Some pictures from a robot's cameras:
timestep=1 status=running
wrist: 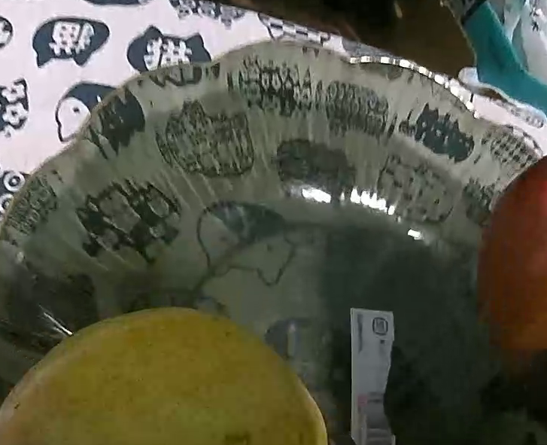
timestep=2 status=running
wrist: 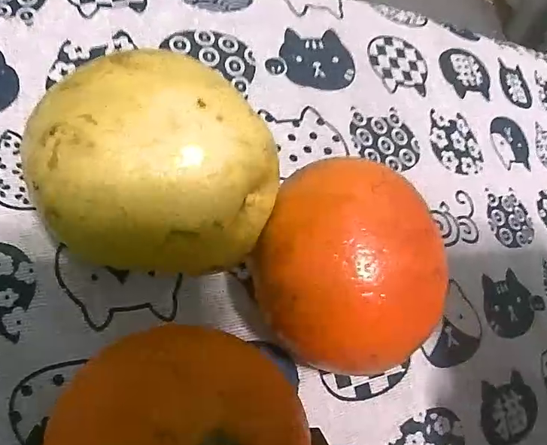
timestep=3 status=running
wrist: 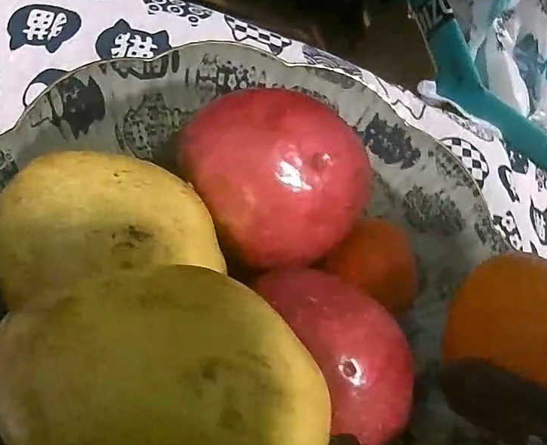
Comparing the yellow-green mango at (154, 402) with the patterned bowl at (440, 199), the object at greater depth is the patterned bowl.
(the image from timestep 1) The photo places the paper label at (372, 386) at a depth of 6.9 inches.
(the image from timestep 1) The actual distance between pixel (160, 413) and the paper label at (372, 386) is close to 5.0 inches.
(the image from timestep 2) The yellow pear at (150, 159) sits 3.9 inches from the camera.
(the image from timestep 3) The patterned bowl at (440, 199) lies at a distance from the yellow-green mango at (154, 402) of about 7.7 inches.
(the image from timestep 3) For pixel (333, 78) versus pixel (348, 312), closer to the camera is pixel (348, 312).
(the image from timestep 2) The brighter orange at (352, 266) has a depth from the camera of 4.7 inches.
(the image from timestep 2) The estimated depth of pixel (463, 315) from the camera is 7.6 inches.
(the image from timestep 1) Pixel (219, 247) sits 7.4 inches from the camera.
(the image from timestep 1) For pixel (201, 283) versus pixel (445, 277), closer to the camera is pixel (201, 283).
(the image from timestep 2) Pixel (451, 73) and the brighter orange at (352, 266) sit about 7.3 inches from each other.
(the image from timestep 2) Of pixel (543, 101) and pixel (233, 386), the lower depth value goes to pixel (233, 386).
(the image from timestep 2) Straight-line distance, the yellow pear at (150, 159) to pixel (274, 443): 2.6 inches.
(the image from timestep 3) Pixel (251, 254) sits 6.3 inches from the camera.
